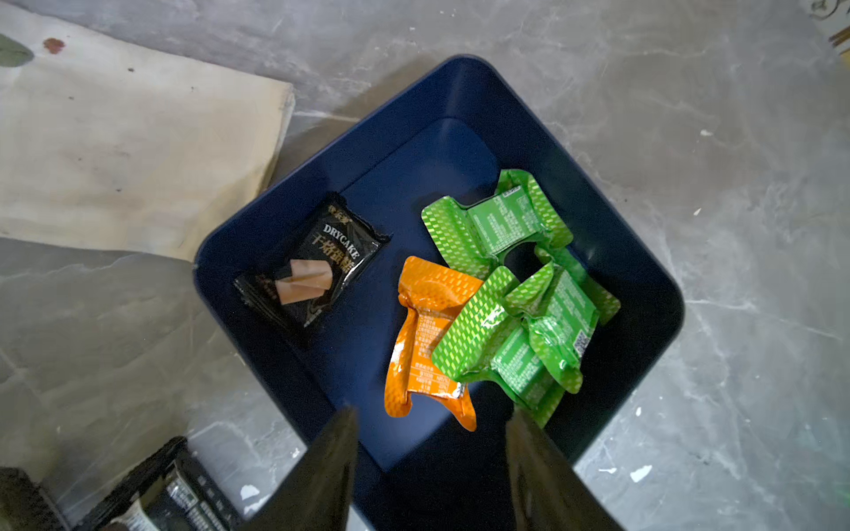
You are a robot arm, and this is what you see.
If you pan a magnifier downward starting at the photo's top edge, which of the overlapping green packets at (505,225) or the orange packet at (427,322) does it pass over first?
The overlapping green packets.
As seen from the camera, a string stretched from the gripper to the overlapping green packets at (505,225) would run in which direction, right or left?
Right.
